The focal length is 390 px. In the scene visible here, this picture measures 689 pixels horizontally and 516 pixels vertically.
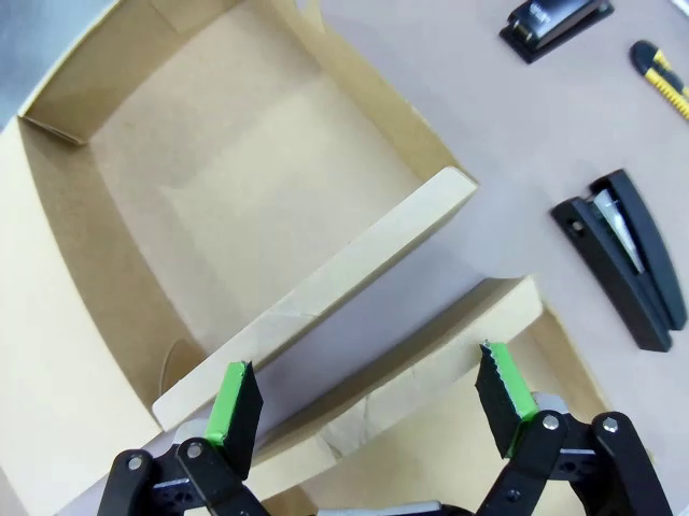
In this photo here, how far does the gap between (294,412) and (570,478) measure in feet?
0.624

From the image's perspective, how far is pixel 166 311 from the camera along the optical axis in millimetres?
250

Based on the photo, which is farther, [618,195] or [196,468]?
[618,195]

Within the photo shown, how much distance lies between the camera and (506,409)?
0.335 feet

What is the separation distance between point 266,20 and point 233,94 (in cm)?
6.9

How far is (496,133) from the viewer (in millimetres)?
241

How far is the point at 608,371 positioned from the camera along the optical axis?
0.223 meters

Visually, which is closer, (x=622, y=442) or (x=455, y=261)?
(x=622, y=442)

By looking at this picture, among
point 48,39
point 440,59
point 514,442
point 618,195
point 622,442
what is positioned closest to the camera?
point 622,442

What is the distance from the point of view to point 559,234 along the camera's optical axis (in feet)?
0.764

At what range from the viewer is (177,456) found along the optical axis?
8.4 cm

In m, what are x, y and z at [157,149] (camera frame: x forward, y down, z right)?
(0.266, -0.087, -0.142)

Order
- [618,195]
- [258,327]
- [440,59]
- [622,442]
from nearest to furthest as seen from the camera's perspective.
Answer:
[622,442] → [258,327] → [618,195] → [440,59]

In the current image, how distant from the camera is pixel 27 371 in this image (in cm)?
17.0

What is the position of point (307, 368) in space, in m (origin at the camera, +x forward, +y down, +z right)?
(0.245, 0.067, -0.024)

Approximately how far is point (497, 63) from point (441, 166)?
131mm

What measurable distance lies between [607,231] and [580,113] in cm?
9.6

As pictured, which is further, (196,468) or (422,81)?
(422,81)

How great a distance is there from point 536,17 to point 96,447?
1.247 ft

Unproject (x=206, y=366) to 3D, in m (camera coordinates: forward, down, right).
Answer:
(0.162, 0.045, -0.061)

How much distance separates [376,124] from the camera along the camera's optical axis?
0.800 feet

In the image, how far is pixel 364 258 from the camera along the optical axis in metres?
0.158

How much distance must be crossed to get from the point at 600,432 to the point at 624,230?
178 mm
